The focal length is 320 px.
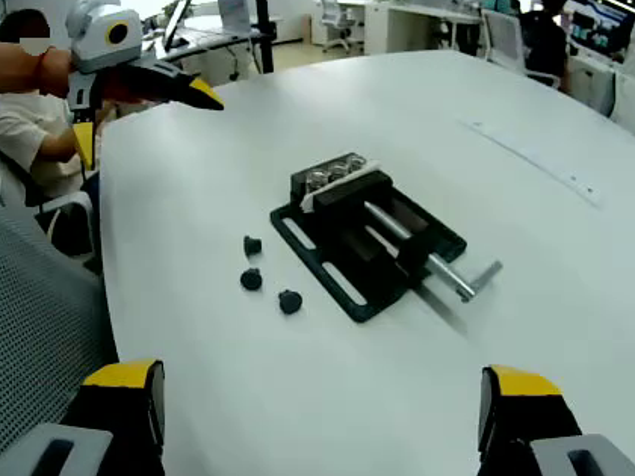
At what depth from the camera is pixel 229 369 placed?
0.701 feet

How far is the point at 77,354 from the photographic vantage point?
0.205m

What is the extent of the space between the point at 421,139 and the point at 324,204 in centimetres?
26.2

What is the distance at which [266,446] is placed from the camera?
0.174 metres

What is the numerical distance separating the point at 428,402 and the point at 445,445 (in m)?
0.034

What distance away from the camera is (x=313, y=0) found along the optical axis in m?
3.970

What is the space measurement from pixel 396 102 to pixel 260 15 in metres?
0.557

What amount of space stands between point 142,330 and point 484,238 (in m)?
0.334

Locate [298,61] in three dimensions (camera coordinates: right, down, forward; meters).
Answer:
(-0.238, -2.243, 3.637)

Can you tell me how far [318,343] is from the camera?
9.04 inches

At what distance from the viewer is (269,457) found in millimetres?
169

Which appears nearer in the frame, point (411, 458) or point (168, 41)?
point (411, 458)

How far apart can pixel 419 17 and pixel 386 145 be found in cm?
418.5

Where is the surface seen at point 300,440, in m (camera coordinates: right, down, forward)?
(-0.011, 0.131, 0.178)

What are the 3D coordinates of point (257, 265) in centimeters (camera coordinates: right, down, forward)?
(-5.4, 2.5, 28.6)

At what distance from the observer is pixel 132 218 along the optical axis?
338 millimetres

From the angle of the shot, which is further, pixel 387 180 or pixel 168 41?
pixel 168 41

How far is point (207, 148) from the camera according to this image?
0.449m

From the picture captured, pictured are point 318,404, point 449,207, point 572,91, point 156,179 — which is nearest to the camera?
point 318,404

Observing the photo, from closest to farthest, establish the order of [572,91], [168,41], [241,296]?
[241,296] < [168,41] < [572,91]

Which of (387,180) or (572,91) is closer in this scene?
(387,180)

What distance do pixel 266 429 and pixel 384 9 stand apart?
420.0 centimetres

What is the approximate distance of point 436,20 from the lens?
348.4cm
